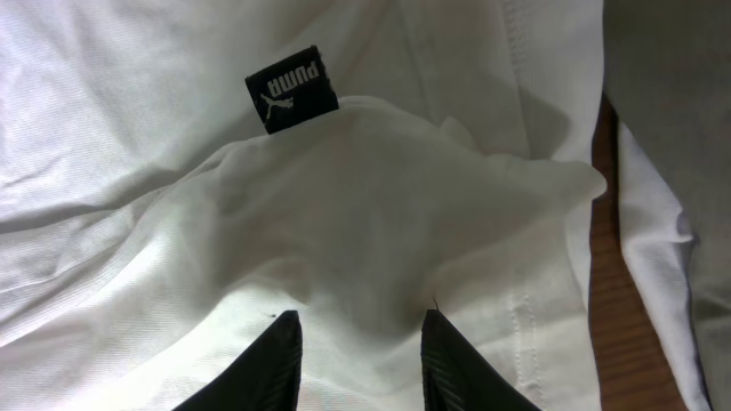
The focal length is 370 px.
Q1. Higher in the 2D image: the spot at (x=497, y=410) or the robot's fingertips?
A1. the robot's fingertips

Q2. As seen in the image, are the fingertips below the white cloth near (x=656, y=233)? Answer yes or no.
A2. yes

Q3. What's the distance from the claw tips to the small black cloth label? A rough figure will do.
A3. about 7 cm

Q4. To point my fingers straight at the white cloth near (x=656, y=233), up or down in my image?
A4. up

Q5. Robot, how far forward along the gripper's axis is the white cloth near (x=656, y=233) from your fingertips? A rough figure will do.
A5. about 3 cm

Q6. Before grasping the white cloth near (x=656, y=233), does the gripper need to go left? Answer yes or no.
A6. no

